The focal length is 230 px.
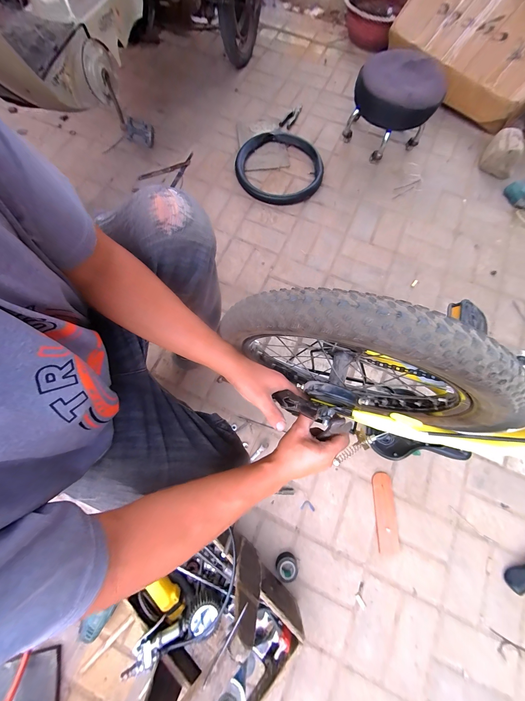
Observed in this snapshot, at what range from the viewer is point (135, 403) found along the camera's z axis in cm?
37.8

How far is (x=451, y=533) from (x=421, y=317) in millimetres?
773

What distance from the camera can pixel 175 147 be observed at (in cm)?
102.3

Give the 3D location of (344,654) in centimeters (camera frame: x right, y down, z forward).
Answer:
(19.5, 72.3, 54.8)

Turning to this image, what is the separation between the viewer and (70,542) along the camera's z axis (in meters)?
0.210

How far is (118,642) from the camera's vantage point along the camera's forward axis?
1.813ft

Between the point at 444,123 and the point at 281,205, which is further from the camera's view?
the point at 444,123

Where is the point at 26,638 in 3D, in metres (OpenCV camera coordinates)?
(-0.178, 0.218, 0.174)

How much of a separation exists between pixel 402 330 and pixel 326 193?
0.999 m

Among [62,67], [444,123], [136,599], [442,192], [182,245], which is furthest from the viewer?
[444,123]

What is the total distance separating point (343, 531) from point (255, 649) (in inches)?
12.08

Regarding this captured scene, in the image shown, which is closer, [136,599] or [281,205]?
[136,599]

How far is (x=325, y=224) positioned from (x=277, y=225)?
19.1cm

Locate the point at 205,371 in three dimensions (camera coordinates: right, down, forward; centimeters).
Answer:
(-18.7, 6.9, 76.3)

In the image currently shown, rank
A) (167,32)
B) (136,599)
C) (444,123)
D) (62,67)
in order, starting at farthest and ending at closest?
(167,32) → (444,123) → (62,67) → (136,599)

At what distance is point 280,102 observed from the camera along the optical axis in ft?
3.633

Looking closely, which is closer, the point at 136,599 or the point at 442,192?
the point at 136,599

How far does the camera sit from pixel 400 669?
53.8cm

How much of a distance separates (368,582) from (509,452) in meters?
0.577

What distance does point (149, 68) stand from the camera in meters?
1.128

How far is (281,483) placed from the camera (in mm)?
340

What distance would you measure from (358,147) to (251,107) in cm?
54.3

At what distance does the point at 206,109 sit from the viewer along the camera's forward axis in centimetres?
112.8
